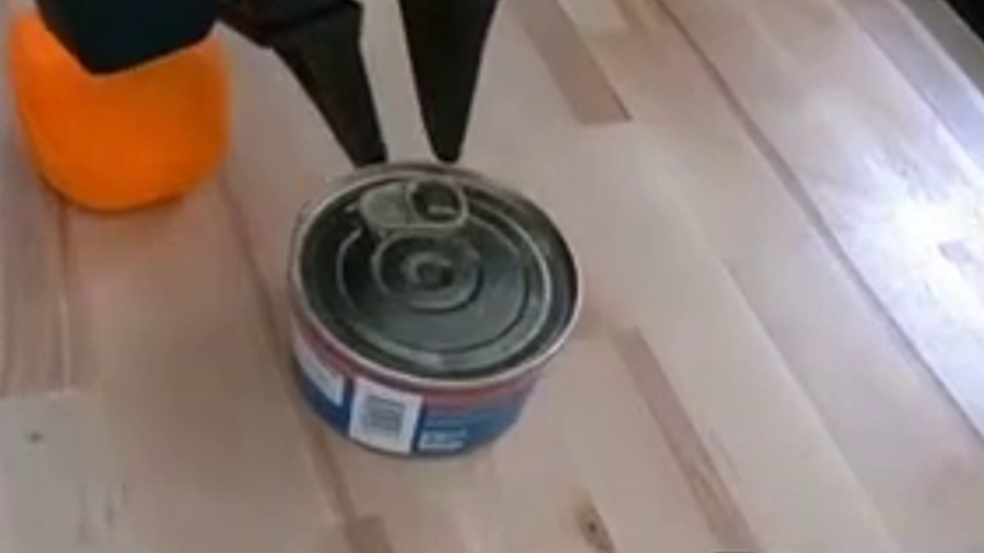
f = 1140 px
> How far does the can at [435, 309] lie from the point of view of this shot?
approximately 12.5 in
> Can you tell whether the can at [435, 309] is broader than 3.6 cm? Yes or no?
yes
